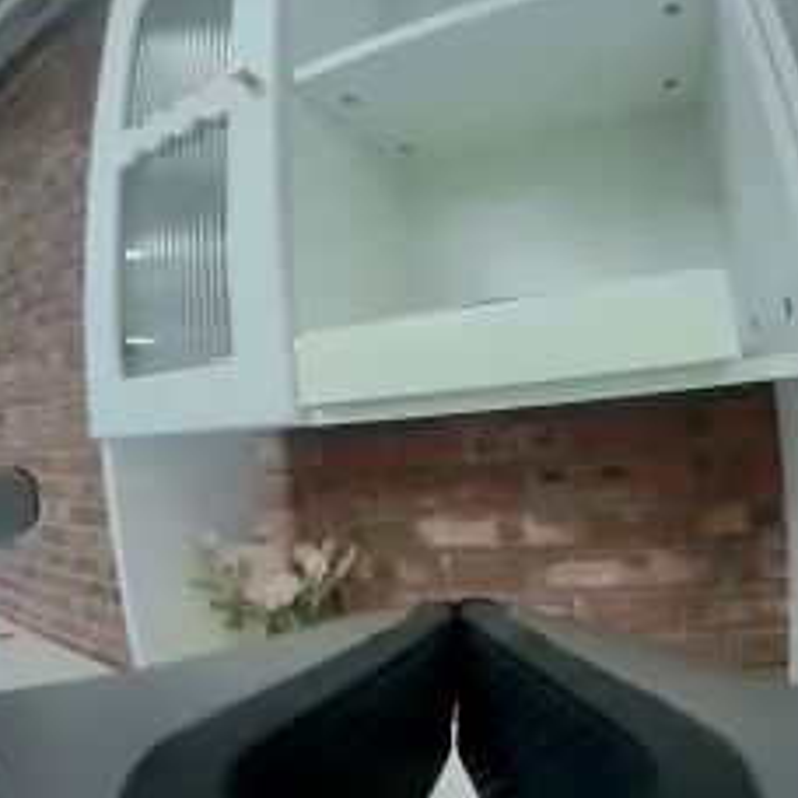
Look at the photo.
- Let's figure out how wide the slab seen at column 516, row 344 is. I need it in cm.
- 5.8 cm
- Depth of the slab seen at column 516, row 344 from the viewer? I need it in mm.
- 345 mm
